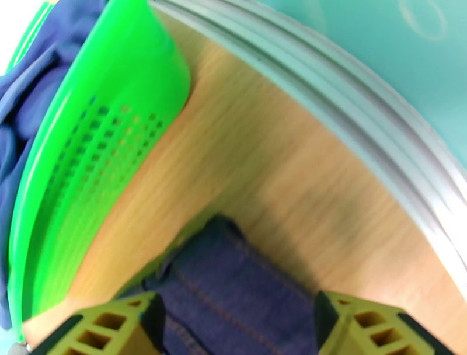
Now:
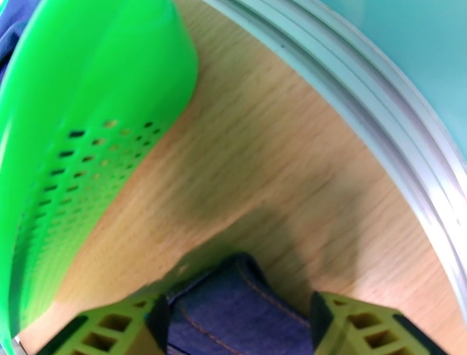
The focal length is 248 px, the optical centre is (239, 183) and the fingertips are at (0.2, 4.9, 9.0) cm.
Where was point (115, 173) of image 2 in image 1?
[128, 156]
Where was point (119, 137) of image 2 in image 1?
[132, 122]
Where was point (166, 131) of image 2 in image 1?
[168, 127]
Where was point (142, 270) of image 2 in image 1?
[148, 247]
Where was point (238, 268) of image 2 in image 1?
[221, 231]
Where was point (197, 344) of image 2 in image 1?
[188, 305]
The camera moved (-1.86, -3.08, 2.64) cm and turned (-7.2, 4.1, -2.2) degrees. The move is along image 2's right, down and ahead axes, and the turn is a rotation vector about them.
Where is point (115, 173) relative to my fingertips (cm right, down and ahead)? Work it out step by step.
In image 1: (128, 156)
Lens distortion: small
Without the rotation = (128, 156) rotated by (7.2, -4.1, 2.2) degrees = (105, 117)
Disparity in y = 117 - 173 = -56 px
Pixels from centre = 117 - 183 = -66 px
Depth = (focal length * move down - pixels from centre * move ahead) / disparity = (248 * (-3.08) - (-66) * 2.64) / (-56) = (-763.84 - (-174.24)) / (-56) = -589.6 / (-56) = 10.5 cm
Right of the camera ~ -5.9 cm
Down from the camera ~ -0.5 cm
From the fingertips = (right, down, depth) - fingertips = (-5.9, -0.5, 10.5) - (0.2, 4.9, 9.0) = (-6.1, -5.4, 1.5) cm
Between the fingers? no
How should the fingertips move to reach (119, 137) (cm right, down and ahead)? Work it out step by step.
In image 1: (132, 122)
Lens distortion: too large to triangulate
Depth by eye ~ 8.0 cm
Right of the camera ~ -4.4 cm
Down from the camera ~ -1.7 cm
From the fingertips = (right, down, depth) - fingertips = (-4.4, -1.7, 8.0) - (0.2, 4.9, 9.0) = (-4.6, -6.6, -1.0) cm
Between the fingers? no
